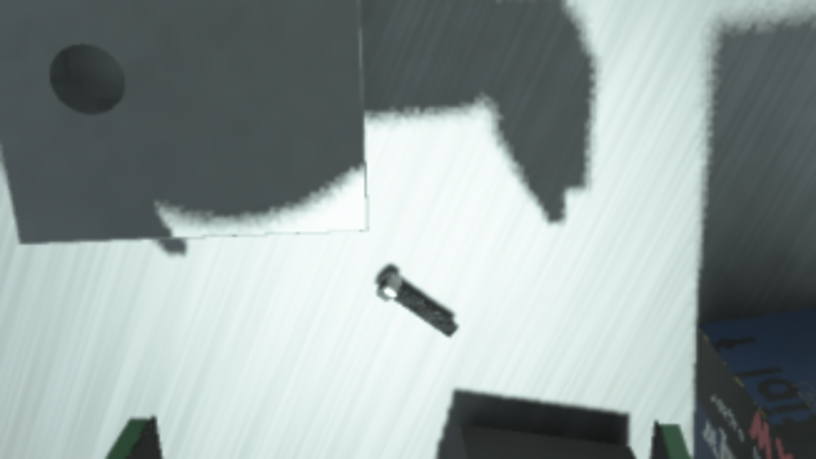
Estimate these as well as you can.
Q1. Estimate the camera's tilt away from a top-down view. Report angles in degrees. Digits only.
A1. 23

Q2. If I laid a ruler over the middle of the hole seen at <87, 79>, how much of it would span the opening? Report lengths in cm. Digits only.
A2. 1.2

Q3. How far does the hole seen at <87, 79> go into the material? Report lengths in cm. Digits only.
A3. 1.1

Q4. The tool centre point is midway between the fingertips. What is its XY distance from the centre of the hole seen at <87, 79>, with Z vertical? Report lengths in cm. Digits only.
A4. 7.2

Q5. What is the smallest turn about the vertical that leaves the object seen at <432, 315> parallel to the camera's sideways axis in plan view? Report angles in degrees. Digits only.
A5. 39

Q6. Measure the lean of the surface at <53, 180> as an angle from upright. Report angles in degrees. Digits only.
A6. 90

